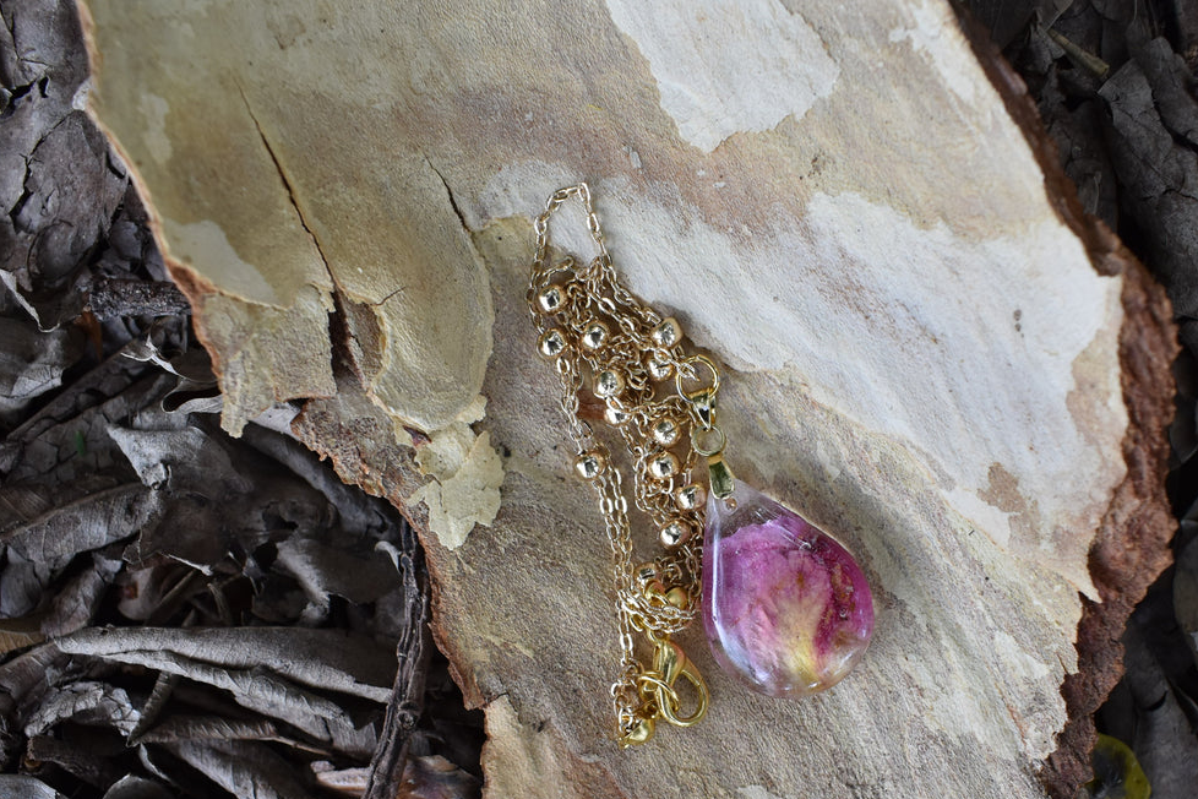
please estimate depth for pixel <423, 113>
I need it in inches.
About 6.0 in.
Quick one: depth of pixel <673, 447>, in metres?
About 0.169 m.
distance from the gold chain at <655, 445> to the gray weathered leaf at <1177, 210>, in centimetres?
About 7.3 cm.
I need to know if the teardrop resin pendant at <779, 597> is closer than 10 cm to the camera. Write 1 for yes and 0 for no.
0
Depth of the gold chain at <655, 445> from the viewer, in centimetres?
About 16.6 cm.
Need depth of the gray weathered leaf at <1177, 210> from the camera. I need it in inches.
About 6.1 in.
